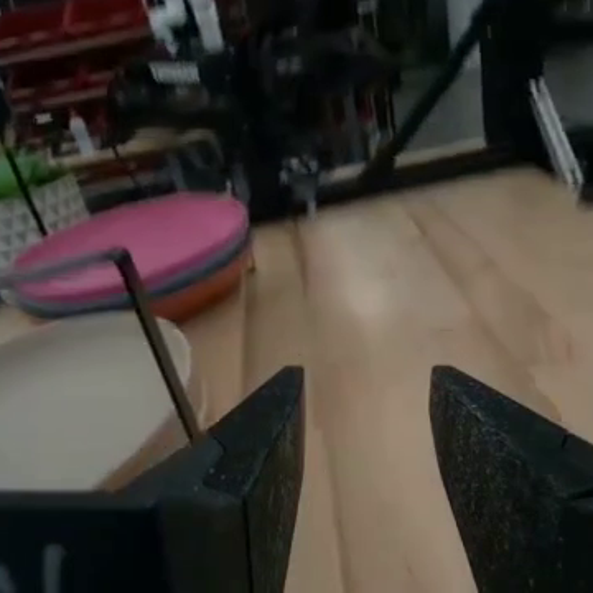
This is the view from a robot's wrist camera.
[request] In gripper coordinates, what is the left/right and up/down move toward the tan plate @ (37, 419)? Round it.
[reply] 18 centimeters to the left, 12 centimeters down
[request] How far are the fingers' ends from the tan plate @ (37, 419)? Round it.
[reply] 28 centimeters
